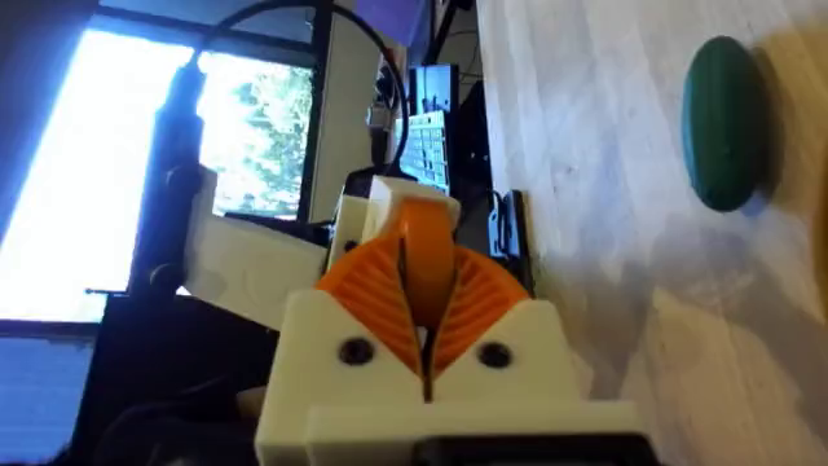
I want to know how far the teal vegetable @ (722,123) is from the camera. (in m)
0.218 m, roughly.
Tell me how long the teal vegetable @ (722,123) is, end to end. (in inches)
It's 3.4 in long.
